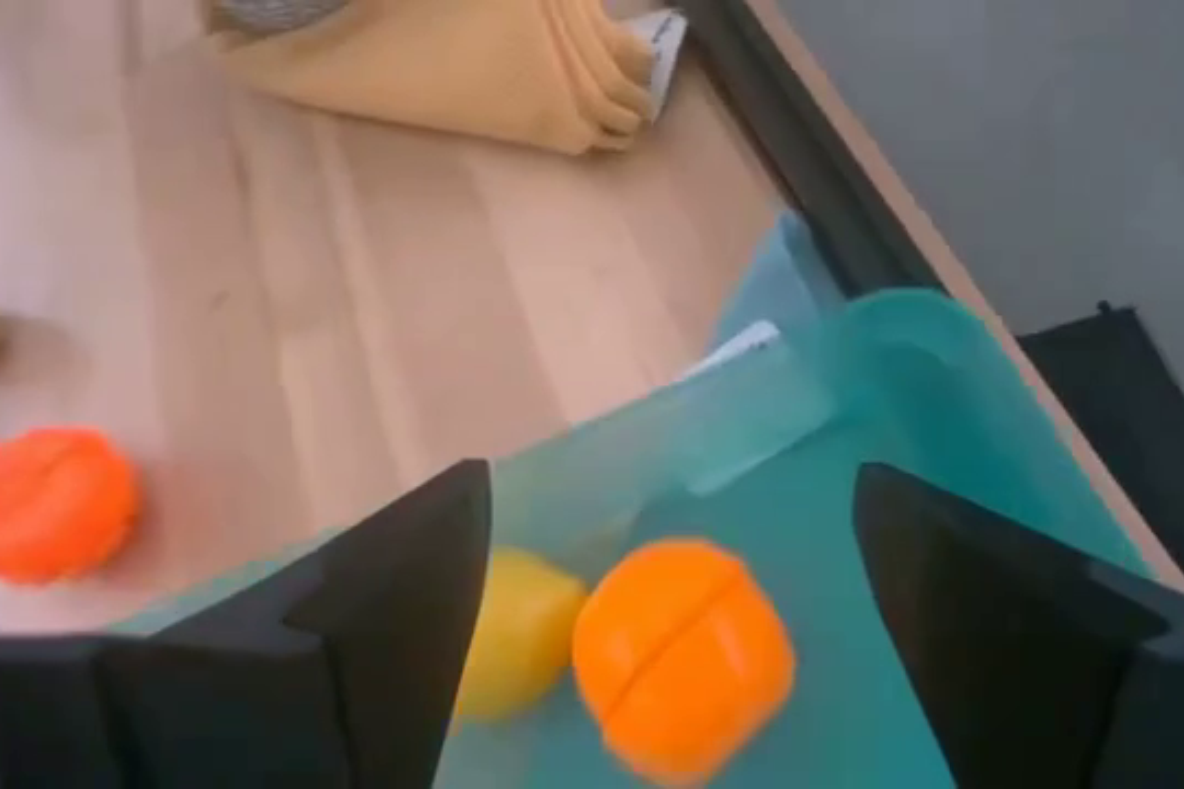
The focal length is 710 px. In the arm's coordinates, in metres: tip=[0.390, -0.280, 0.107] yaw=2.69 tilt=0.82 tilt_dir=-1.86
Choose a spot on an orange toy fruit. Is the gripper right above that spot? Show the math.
Orange toy fruit: at (682, 649)
Going straight down, the gripper lands at: (688, 585)
Error right in the picture ≈ -0.002 m
Error up in the picture ≈ -0.015 m
Picture right, in the arm's axes = (cos(yaw), sin(yaw)) = (cos(2.69), sin(2.69)) = (-0.900, 0.436)
Picture up, in the arm's axes = (-sin(yaw), cos(yaw)) = (-0.436, -0.900)
Move = error right × picture right + error up × picture up = -0.002 × (-0.900, 0.436) + (-0.015) × (-0.436, -0.900) = (0.008, 0.013) m
New position = tip + move = (0.390, -0.280) + (0.008, 0.013) = (0.398, -0.267) m
Distance to move = √(0.008² + 0.013²) = 0.015 m
Lined up (within 0.02 m)? 0.015 < 0.02, so yes
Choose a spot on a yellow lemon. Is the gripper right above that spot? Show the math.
Yellow lemon: at (533, 592)
Going straight down, the gripper lands at: (688, 585)
Error right in the picture ≈ -0.039 m
Error up in the picture ≈ 0.001 m
Picture right, in the arm's axes = (cos(yaw), sin(yaw)) = (cos(2.69), sin(2.69)) = (-0.900, 0.436)
Picture up, in the arm's axes = (-sin(yaw), cos(yaw)) = (-0.436, -0.900)
Move = error right × picture right + error up × picture up = -0.039 × (-0.900, 0.436) + 0.001 × (-0.436, -0.900) = (0.035, -0.018) m
New position = tip + move = (0.390, -0.280) + (0.035, -0.018) = (0.425, -0.298) m
Distance to move = √(0.035² + (-0.018)²) = 0.039 m
Lined up (within 0.02 m)? 0.039 ≥ 0.02, so no
